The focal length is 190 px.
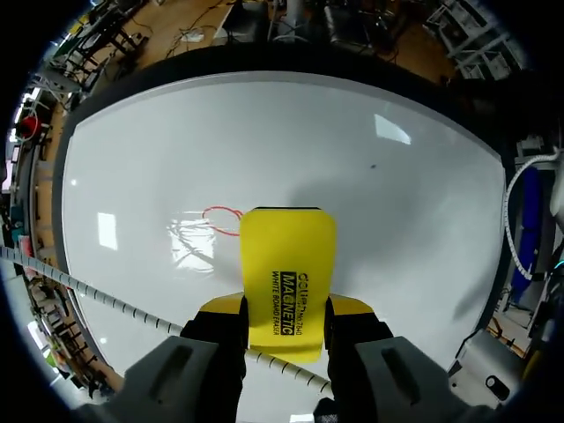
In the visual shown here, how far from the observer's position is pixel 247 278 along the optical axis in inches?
3.56

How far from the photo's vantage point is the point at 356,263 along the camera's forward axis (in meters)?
0.165

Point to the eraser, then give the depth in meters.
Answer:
[287,256], 0.089 meters

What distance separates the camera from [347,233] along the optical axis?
0.163 meters

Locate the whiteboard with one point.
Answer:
(405, 221)

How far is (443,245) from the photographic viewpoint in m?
0.167

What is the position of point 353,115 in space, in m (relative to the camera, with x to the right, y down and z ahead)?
(0.066, -0.099, 0.155)

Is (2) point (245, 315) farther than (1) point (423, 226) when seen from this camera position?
No

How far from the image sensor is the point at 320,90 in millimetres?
152

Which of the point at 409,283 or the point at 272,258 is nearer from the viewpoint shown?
the point at 272,258

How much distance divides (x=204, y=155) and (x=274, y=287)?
0.134 metres

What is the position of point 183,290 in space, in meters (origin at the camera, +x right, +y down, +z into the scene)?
(-0.109, 0.079, 0.163)

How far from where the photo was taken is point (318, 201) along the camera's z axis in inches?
6.31

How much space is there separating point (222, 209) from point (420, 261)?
0.218m

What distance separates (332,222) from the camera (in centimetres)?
8.8

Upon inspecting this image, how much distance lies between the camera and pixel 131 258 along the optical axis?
16.0 centimetres

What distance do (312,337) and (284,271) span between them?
0.046 meters

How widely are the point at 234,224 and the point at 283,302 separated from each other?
3.59 inches
